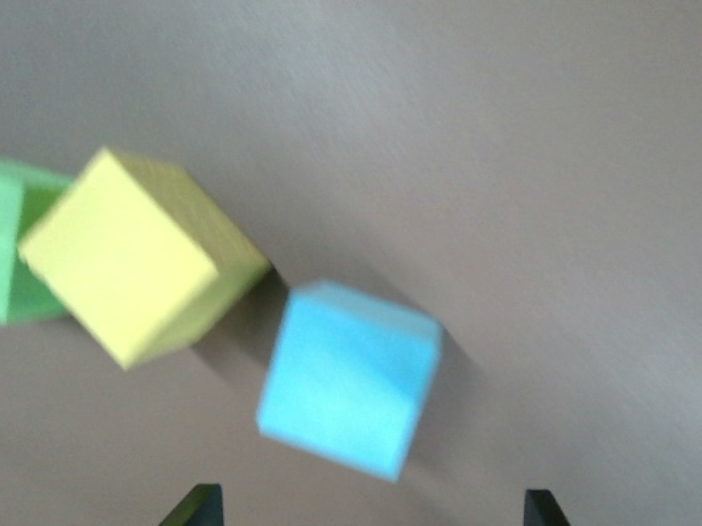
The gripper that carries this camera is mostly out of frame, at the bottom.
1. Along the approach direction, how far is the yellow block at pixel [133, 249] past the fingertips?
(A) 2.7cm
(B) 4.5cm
(B) 4.5cm
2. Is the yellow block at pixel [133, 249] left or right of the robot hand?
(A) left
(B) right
(A) left
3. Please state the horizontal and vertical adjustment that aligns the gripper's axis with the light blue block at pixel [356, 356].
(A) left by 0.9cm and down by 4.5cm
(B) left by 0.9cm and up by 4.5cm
(B) left by 0.9cm and up by 4.5cm
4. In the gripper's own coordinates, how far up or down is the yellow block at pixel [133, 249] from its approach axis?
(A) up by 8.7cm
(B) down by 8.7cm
(A) up by 8.7cm
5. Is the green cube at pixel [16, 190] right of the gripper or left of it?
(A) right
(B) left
(B) left
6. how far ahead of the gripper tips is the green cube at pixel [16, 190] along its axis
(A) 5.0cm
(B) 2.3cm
(A) 5.0cm
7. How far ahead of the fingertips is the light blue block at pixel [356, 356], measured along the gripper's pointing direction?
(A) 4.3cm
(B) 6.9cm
(A) 4.3cm
